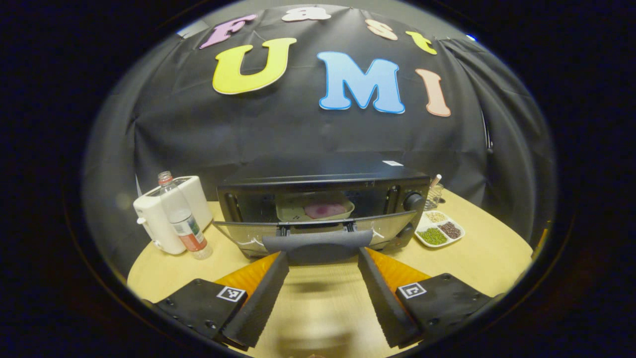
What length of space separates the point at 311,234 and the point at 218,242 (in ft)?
1.211

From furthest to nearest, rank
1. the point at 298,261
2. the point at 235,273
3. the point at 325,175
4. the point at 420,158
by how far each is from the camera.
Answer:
the point at 420,158
the point at 325,175
the point at 298,261
the point at 235,273

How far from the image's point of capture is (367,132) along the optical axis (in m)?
0.554

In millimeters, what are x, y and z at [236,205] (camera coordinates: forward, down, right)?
(241, 44, -137)

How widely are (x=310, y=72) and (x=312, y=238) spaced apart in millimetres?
628

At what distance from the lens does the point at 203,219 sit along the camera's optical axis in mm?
402

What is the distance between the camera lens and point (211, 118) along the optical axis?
18.39 inches

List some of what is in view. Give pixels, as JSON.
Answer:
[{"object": "food", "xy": [325, 211]}]

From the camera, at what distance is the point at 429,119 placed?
0.556 metres

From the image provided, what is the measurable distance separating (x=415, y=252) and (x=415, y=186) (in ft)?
0.662

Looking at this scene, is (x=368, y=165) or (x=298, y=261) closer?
(x=298, y=261)

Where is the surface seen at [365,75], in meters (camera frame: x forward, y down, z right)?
(0.486, -0.489, 0.192)

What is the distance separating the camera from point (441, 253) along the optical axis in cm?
26.5

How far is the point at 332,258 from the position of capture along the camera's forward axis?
149 mm

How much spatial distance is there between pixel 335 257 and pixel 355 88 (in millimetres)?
621

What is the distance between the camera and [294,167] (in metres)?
0.290

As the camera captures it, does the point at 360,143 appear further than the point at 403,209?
Yes

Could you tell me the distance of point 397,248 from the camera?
0.319 meters
